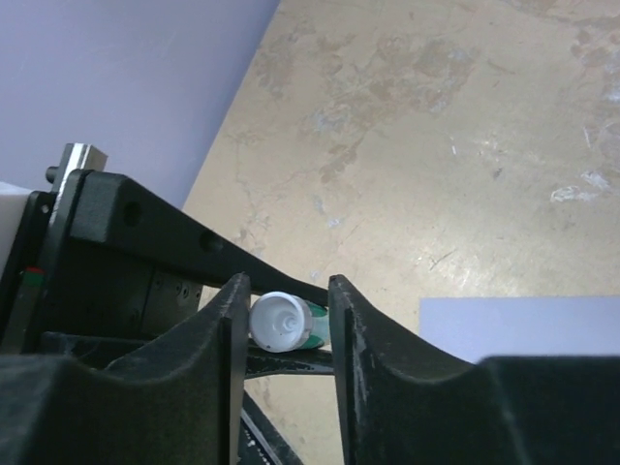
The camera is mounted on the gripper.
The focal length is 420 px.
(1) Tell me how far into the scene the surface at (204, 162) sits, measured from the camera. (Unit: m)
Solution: Maybe 0.736 m.
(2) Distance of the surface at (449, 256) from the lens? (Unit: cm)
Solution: Approximately 41.4 cm.
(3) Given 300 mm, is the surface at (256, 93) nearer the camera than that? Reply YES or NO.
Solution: NO.
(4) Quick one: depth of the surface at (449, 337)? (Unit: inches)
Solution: 15.6 in from the camera.
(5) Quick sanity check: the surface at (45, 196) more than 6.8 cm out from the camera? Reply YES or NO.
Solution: YES.
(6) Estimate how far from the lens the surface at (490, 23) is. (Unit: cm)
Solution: Estimated at 44.4 cm.
